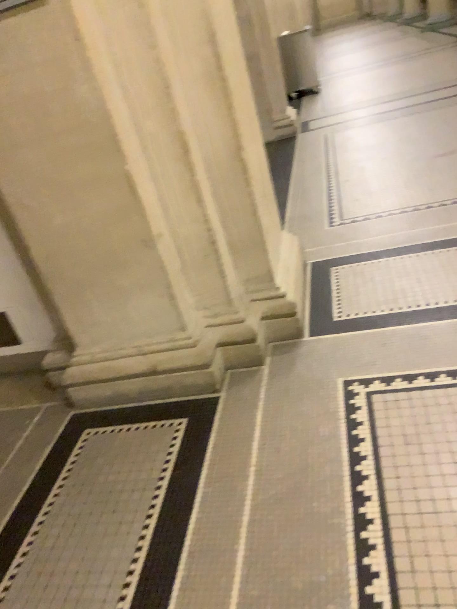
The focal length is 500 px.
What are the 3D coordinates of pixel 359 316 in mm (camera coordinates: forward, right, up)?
(2426, 637, -89)

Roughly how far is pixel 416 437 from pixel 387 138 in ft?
13.0

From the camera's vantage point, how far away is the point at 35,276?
220cm

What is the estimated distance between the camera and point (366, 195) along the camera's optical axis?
150 inches

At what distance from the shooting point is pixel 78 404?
93.2 inches

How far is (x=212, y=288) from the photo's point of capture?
7.34 feet

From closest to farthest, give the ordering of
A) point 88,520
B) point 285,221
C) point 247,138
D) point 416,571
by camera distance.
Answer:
point 416,571
point 88,520
point 247,138
point 285,221

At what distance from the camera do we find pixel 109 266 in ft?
6.77

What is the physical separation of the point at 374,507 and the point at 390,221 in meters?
2.20

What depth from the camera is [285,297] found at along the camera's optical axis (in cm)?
244

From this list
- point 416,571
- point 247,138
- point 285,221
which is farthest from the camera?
point 285,221

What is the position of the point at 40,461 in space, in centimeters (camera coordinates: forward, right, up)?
(209, -78, -68)

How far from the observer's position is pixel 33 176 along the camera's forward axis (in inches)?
75.1

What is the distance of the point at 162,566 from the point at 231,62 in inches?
74.6

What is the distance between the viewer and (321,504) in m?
1.57

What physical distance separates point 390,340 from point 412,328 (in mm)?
117

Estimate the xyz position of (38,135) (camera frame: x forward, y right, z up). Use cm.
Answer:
(182, -68, 59)

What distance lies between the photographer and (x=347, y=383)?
2.04m

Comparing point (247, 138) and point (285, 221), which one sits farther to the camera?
point (285, 221)

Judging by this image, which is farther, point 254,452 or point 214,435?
point 214,435

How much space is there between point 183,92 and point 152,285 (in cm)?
77

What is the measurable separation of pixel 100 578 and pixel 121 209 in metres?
1.26
